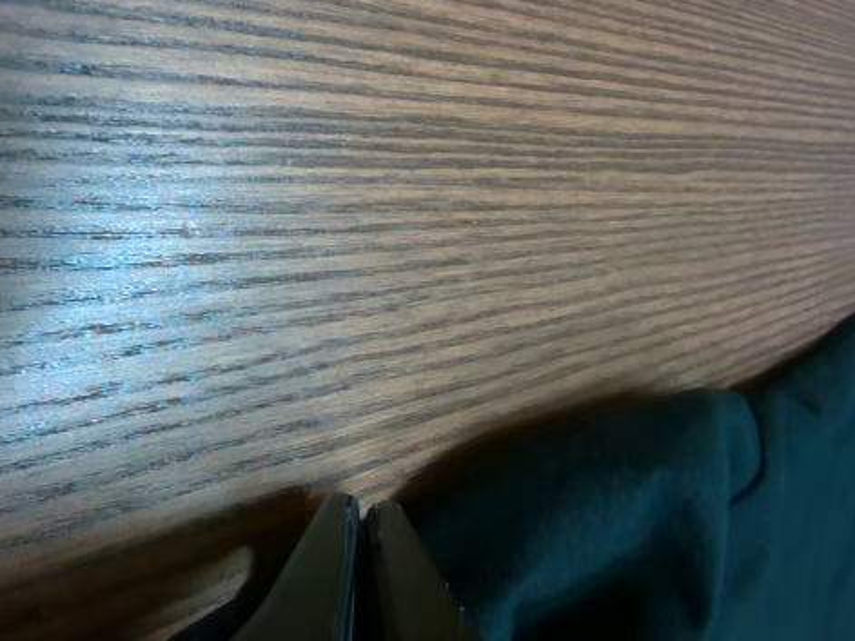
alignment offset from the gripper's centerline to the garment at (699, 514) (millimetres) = 85 to the right, then 37 down
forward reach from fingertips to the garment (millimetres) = 40
